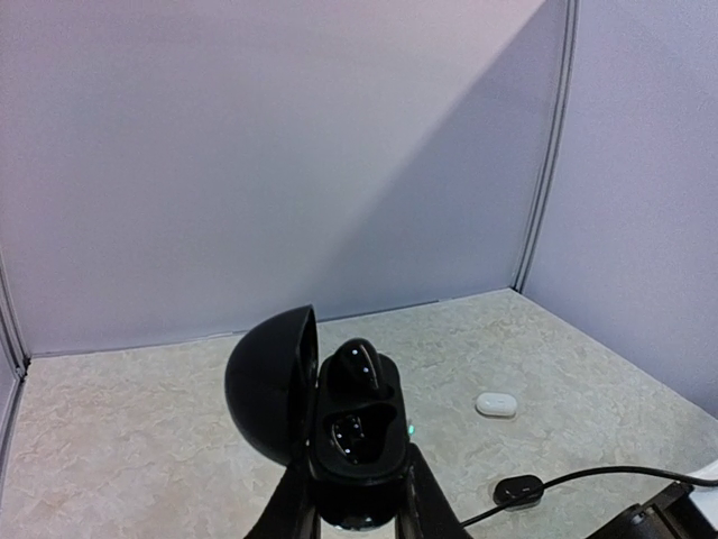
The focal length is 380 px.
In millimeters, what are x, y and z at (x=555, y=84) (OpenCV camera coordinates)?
(521, -467, 827)

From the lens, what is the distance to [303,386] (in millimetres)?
77

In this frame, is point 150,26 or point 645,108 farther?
point 645,108

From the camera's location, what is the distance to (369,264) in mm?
756

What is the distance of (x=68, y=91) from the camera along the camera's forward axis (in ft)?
1.273

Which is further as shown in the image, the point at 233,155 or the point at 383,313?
the point at 383,313

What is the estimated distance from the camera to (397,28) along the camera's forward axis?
23.00 inches

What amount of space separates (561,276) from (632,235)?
0.769 feet

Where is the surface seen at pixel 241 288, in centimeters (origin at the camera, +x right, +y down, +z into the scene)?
(-19.6, 4.1, 63.9)

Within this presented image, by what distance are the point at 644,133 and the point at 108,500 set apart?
1.138 meters

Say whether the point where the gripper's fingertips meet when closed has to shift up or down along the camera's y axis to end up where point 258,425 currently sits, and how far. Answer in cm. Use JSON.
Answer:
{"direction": "up", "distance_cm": 2.1}

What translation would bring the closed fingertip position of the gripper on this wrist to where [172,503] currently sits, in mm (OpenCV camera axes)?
(-199, 206, 232)

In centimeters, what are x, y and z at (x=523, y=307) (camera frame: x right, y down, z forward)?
(41.8, 10.6, 88.9)

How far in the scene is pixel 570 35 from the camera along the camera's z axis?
76.8cm

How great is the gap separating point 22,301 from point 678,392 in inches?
50.60

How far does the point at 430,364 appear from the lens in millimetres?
638

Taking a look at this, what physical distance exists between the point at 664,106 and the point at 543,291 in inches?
23.05

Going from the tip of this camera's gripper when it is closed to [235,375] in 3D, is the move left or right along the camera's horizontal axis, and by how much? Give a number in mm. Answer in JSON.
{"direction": "left", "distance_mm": 25}

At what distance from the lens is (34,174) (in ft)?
1.321

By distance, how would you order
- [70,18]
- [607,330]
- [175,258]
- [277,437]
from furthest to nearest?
[607,330] → [175,258] → [70,18] → [277,437]

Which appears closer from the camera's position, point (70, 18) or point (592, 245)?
point (70, 18)

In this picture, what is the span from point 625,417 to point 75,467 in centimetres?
82.7

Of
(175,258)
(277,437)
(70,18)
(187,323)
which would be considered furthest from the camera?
(187,323)

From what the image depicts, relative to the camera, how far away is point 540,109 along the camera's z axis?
0.830m

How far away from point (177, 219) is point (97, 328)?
23.7 centimetres

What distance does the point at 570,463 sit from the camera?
0.432m

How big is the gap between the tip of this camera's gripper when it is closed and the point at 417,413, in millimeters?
466
